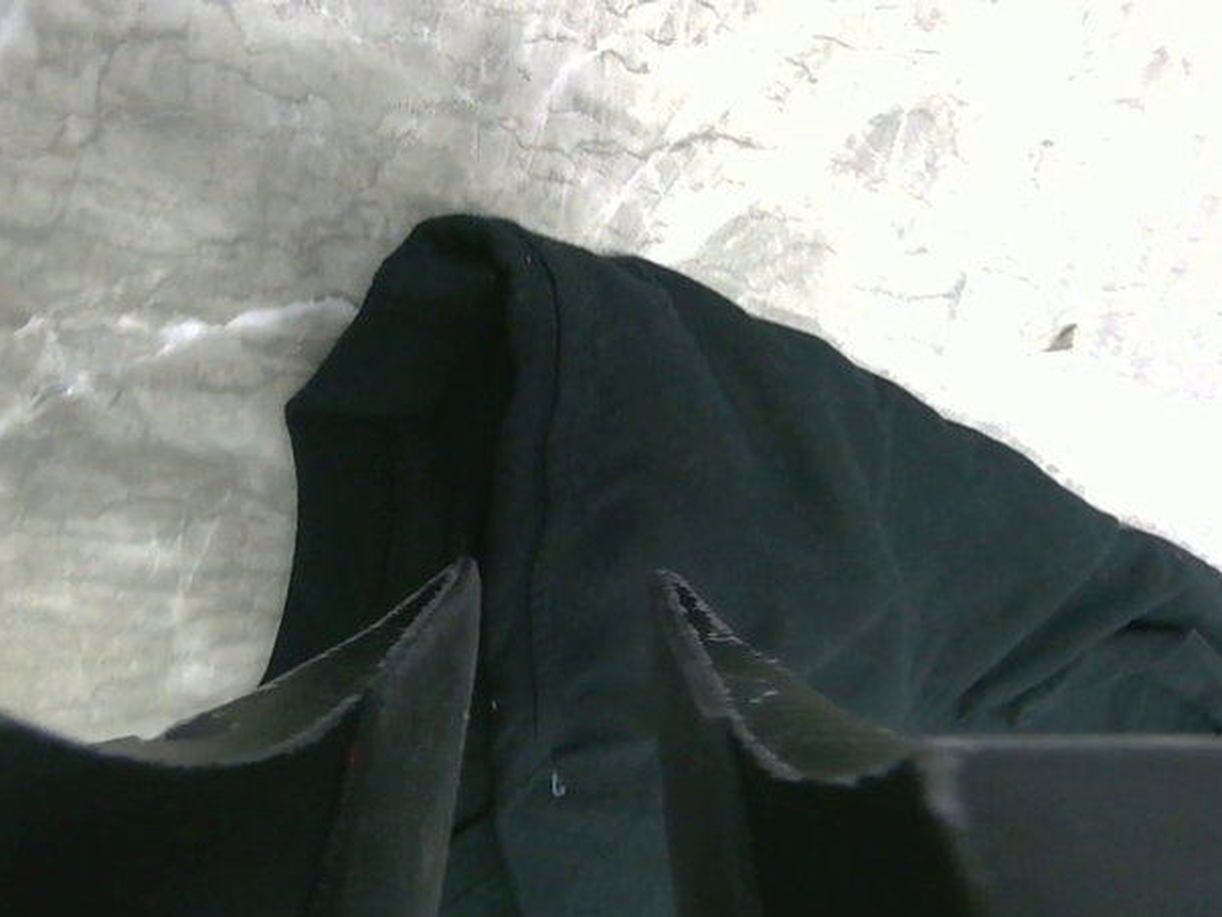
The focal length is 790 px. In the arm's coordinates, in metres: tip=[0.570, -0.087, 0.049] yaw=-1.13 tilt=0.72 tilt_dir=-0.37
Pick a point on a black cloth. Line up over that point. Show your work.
Black cloth: pixel (559, 413)
Where the gripper would land: (523, 550)
Offset right in the picture ≈ 0.008 m
Offset up in the picture ≈ 0.028 m
Picture right, in the arm's axes = (cos(yaw), sin(yaw)) = (cos(-1.13), sin(-1.13)) = (0.427, -0.904)
Picture up, in the arm's axes = (-sin(yaw), cos(yaw)) = (0.904, 0.427)
Move = offset right × picture right + offset up × picture up = 0.008 × (0.427, -0.904) + 0.028 × (0.904, 0.427) = (0.029, 0.005) m
New position = tip + move = (0.570, -0.087) + (0.029, 0.005) = (0.599, -0.082) m
Length of the move = √(0.029² + 0.005²) = 0.029 m
Lined up already (within 0.02 m)? 0.029 ≥ 0.02, so no
